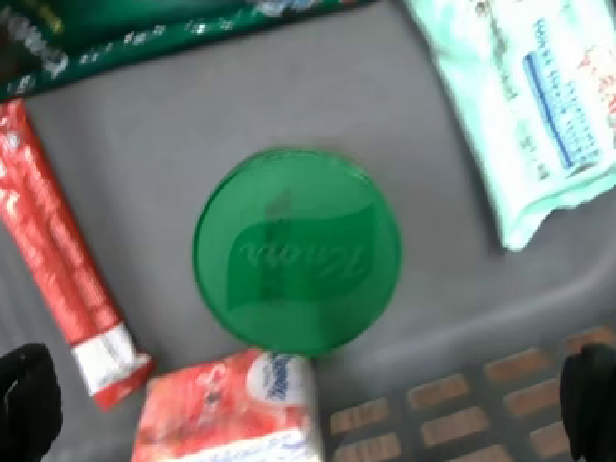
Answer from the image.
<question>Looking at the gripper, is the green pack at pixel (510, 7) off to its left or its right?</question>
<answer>Right</answer>
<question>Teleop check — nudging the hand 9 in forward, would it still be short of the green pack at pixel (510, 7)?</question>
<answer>No</answer>
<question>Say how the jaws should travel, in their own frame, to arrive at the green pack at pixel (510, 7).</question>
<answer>3.0 in to the right, then 1.6 in up, then 6.0 in forward</answer>
